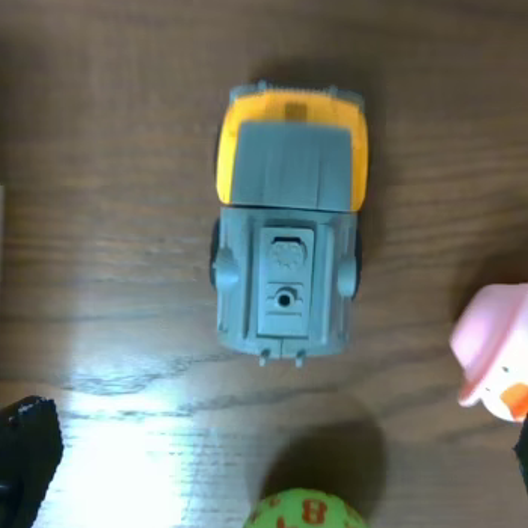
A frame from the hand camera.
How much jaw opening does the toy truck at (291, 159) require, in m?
0.048 m
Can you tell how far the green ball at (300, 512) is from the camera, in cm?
20.4 cm
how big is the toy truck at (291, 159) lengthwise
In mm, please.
99 mm
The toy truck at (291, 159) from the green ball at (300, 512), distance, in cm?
14.5 cm
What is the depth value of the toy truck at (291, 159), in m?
0.163 m
